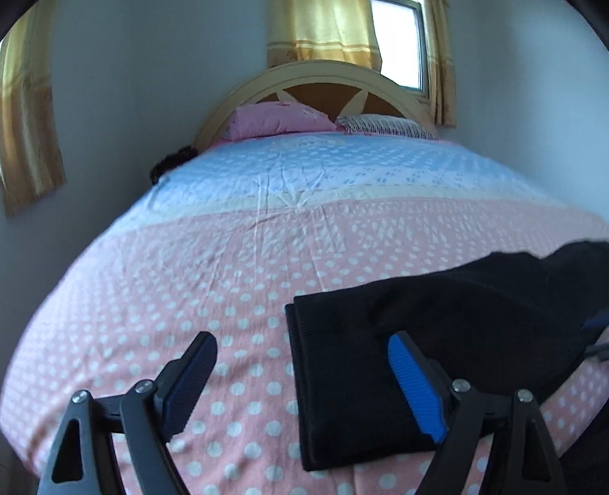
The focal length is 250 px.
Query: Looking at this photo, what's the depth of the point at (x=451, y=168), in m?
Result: 0.665 m.
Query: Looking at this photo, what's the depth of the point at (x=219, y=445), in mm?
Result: 108 mm.
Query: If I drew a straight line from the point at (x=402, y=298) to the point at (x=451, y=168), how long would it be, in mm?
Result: 685 mm.
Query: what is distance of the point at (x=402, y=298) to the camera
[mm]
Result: 178 mm.
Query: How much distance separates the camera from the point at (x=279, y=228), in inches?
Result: 13.3 in.
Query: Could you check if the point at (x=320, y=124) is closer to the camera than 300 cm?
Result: Yes.
